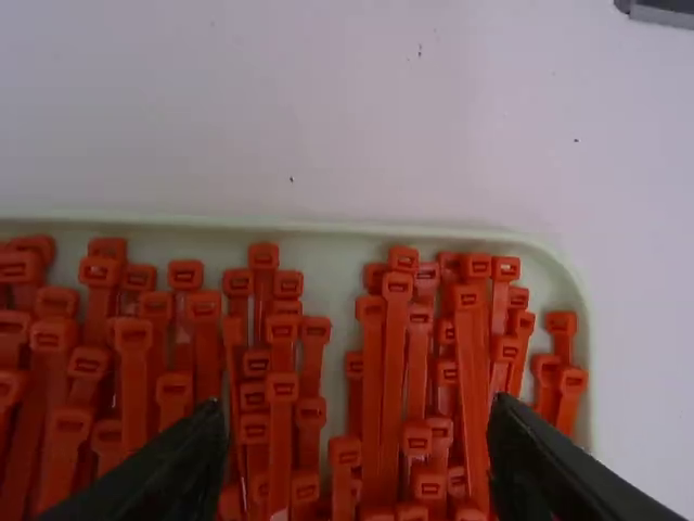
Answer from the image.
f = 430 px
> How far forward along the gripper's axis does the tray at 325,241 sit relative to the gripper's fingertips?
5.9 cm.
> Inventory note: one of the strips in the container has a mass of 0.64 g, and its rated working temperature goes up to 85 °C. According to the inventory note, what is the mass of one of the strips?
The note gives its mass as 0.64 g.
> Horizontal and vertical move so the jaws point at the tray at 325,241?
1.0 cm to the left, 1.8 cm up.
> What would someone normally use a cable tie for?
It is normally used to bundle and fasten cables or other items together.
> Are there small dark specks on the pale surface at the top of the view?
Yes, a few.
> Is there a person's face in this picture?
No, there isn't.
